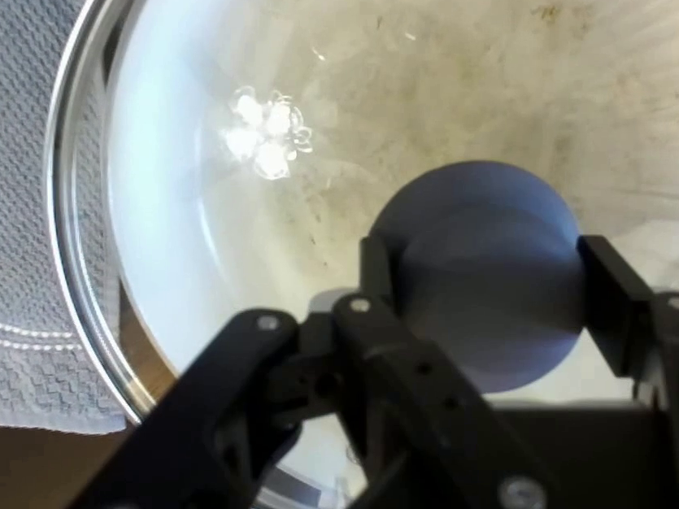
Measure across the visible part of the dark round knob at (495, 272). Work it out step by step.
True span ≈ 5.9 cm
Edges: (401, 189), (575, 342)
Span in pixels = √((575 - 401)² + (342 - 189)²) = 232 px
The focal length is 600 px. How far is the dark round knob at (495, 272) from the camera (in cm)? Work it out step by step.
Distance from the camera = focal length · true span / span in pixels = 600 · 5.9 / 232 = 15.3 cm
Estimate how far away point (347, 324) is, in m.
0.118
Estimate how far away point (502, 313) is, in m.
0.146
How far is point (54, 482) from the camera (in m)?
0.343
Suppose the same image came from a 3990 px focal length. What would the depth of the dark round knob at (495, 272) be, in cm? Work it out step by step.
Distance from the camera = focal length · true span / span in pixels = 3990 · 5.9 / 232 = 101.5 cm
